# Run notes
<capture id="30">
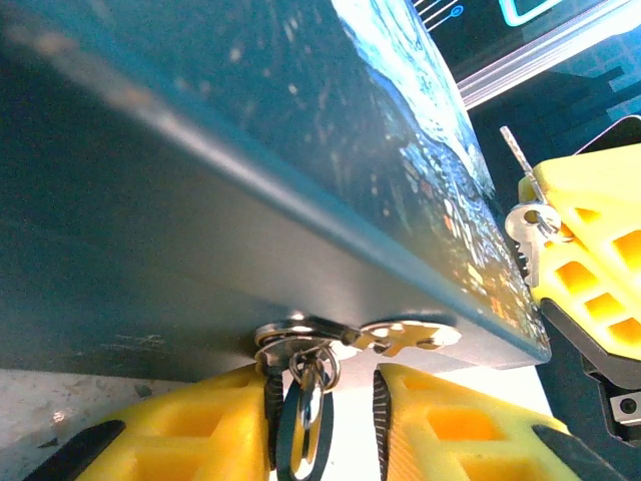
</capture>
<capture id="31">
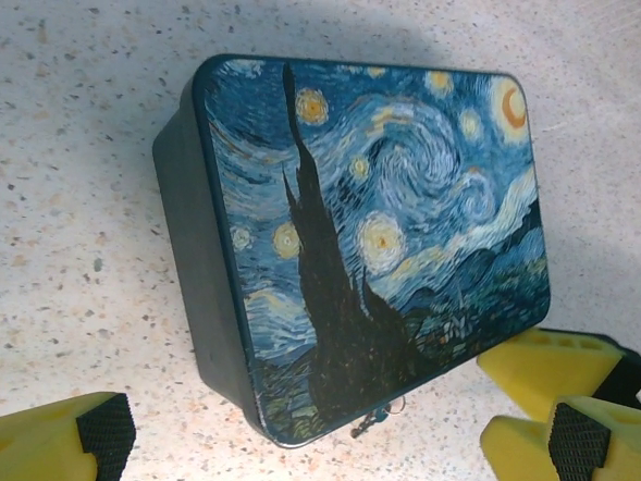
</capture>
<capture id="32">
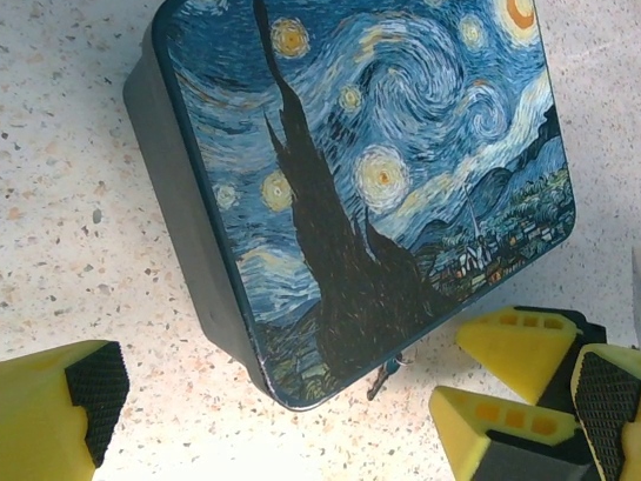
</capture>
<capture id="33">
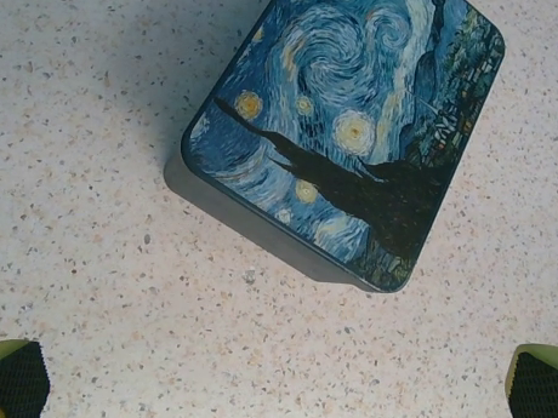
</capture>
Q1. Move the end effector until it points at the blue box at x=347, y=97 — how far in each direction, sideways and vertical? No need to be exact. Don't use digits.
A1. Right: four centimetres / up: one centimetre.

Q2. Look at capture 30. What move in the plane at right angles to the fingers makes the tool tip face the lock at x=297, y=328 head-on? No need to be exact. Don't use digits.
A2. Left: zero centimetres / up: three centimetres.

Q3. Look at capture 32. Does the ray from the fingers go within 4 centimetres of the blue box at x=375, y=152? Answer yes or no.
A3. Yes.

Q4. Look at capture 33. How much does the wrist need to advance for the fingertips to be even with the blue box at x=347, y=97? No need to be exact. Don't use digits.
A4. Sixteen centimetres.

